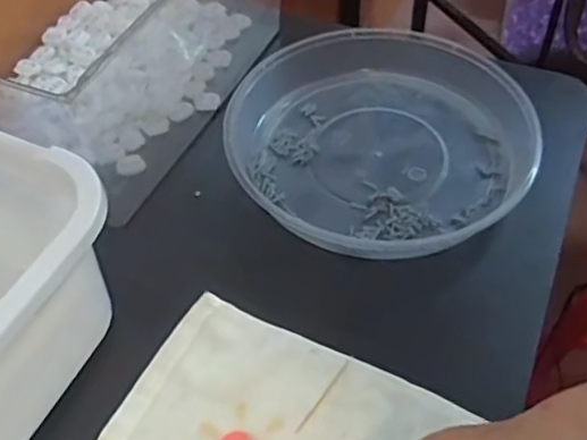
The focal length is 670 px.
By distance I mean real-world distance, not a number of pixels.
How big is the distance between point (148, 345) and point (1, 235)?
0.428 feet

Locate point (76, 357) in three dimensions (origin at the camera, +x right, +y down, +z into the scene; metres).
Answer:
(-0.143, 0.091, 0.443)

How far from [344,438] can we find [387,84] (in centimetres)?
32.5

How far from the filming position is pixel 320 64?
0.588 meters

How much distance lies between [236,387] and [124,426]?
7.0 centimetres

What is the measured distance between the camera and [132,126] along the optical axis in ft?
1.832

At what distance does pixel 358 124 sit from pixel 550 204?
0.188 m

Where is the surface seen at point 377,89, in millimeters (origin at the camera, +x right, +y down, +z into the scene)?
(74, -116, 588)

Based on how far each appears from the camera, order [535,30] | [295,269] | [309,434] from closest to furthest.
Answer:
[309,434], [295,269], [535,30]

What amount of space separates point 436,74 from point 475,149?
0.291 ft

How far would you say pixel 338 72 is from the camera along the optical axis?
591 mm

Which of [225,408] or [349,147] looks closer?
[225,408]

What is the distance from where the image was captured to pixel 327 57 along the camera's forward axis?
590mm

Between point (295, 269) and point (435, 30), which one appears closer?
point (295, 269)

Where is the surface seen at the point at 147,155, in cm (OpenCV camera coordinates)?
(-11.8, -5.2, 54.0)

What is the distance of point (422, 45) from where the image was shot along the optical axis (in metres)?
0.579

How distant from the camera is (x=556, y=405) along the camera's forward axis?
367 mm

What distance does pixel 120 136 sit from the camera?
0.550 metres

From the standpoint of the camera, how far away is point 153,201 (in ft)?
1.713

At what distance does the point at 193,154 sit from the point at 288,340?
0.651 feet

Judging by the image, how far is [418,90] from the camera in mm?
584

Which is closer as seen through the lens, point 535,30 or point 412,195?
point 412,195

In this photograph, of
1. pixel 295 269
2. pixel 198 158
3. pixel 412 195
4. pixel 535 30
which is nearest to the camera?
pixel 412 195
